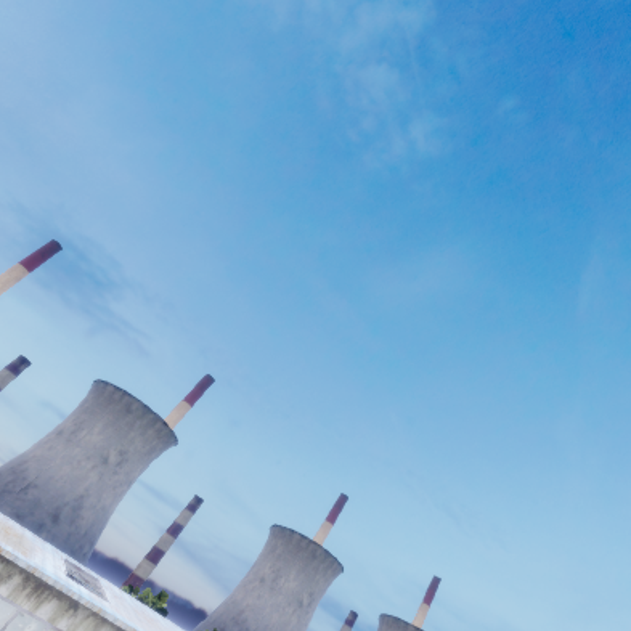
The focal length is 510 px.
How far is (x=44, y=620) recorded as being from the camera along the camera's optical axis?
696 inches

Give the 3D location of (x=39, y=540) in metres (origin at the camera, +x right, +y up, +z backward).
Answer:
(-12.20, -10.55, -24.32)

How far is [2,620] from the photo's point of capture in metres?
29.8

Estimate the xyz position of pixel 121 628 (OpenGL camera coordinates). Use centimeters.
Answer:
(-682, -1152, -1847)

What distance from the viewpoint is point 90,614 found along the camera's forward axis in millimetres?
18238

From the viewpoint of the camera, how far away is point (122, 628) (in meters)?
18.2

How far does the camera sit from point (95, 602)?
1837 cm

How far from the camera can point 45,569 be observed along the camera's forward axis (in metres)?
18.6

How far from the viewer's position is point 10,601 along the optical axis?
688 inches

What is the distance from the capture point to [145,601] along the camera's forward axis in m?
58.3

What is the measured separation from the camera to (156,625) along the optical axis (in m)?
22.2
